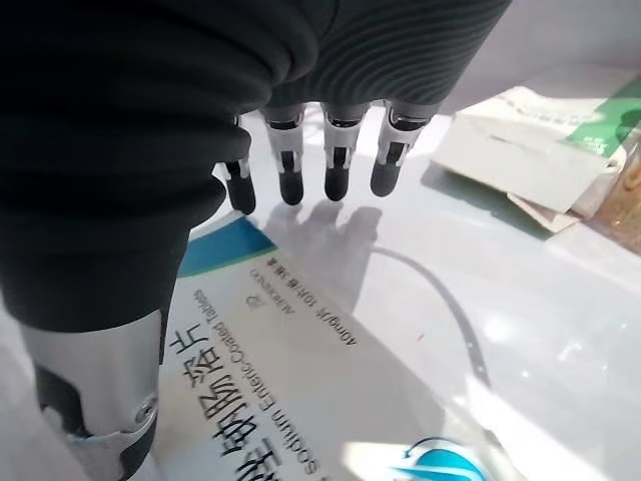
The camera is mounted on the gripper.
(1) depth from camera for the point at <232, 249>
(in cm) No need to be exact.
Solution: 10
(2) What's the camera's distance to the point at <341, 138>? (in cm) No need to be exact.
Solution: 10
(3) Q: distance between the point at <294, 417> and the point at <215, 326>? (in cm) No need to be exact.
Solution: 3
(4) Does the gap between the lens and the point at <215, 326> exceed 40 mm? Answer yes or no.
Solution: yes
